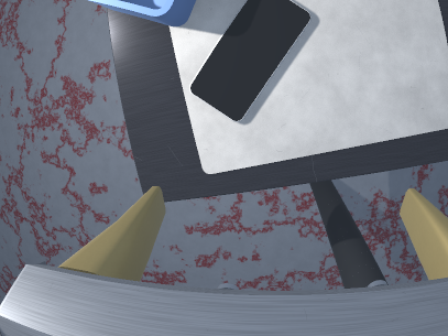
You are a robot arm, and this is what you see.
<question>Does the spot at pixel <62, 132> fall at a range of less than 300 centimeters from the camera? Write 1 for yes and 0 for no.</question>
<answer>1</answer>
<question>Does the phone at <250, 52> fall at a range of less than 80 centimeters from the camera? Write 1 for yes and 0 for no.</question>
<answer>1</answer>
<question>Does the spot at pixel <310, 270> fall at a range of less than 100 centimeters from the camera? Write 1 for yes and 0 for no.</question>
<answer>0</answer>
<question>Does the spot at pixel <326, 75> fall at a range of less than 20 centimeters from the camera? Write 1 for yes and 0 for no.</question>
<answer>0</answer>
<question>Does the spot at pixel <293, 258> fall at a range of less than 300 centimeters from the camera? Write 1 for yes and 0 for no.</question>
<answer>1</answer>
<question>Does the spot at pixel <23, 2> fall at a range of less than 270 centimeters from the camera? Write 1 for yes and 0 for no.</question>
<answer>1</answer>
